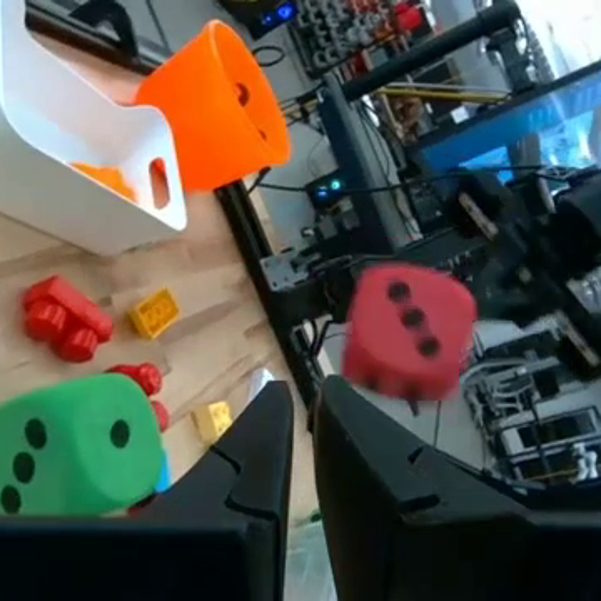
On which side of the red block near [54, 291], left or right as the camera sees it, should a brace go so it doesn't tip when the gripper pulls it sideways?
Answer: right
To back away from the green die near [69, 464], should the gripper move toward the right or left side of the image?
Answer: right
